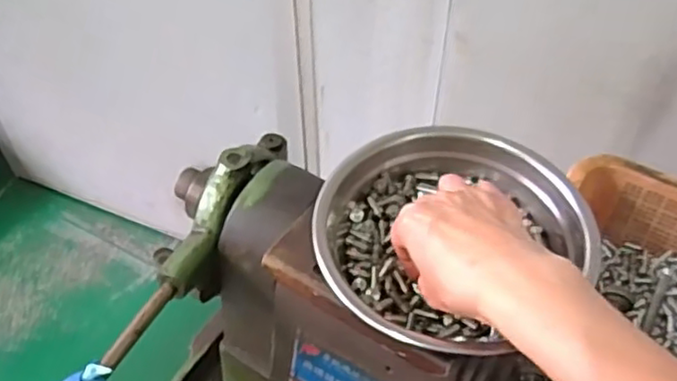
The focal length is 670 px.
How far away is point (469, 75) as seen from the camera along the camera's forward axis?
34.60 inches

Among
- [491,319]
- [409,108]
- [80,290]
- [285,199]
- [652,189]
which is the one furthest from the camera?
[80,290]

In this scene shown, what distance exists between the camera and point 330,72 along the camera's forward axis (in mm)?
1039

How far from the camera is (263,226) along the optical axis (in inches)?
20.38

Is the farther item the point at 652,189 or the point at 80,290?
the point at 80,290

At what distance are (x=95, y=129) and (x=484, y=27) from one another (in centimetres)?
118.7

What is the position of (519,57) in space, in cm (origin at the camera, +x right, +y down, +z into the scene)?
(22.7, -16.6, 84.0)

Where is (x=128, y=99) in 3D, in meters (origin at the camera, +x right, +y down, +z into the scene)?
(-0.523, -0.227, 1.661)

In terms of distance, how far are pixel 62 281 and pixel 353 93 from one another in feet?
3.279

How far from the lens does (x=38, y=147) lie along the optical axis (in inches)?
67.95

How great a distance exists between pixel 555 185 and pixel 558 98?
45.3 centimetres

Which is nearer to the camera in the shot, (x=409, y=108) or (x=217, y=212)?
(x=217, y=212)

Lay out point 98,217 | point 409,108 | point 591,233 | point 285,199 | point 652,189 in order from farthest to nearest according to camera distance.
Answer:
point 98,217, point 409,108, point 652,189, point 285,199, point 591,233

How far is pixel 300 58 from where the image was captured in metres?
1.057

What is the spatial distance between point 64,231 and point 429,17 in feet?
4.185

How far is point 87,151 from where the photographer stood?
1738mm

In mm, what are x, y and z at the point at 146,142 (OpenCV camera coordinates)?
(-500, -126, 1734)

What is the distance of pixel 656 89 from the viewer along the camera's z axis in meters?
0.785

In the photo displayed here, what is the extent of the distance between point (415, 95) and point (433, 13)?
0.146 m

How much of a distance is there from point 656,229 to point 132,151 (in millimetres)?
1351

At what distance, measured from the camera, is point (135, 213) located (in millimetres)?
1818

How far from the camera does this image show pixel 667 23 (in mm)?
753

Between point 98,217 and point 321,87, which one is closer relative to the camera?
point 321,87
